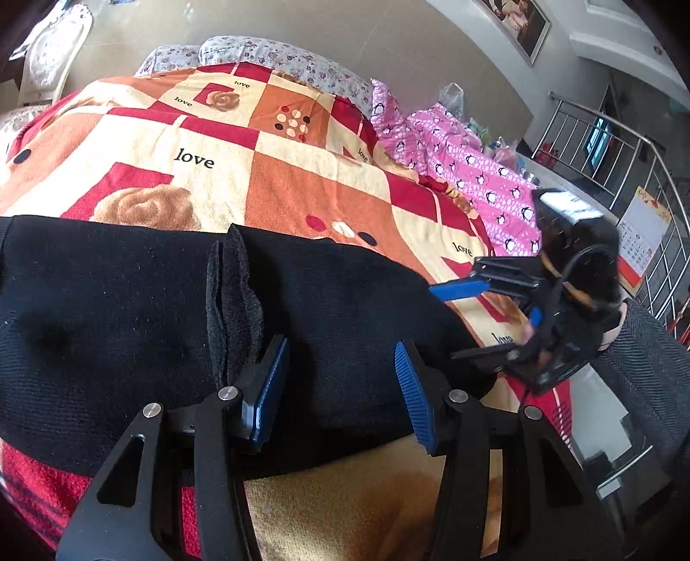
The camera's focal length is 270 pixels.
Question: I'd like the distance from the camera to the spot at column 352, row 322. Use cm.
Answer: 15.5 cm

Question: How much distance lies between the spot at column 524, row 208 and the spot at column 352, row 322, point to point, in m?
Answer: 1.001 m

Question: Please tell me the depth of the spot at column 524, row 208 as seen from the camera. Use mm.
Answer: 812 mm

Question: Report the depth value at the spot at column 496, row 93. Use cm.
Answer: 132.2 cm

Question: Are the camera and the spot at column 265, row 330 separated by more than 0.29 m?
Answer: No

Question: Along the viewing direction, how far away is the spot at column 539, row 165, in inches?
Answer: 60.2 in

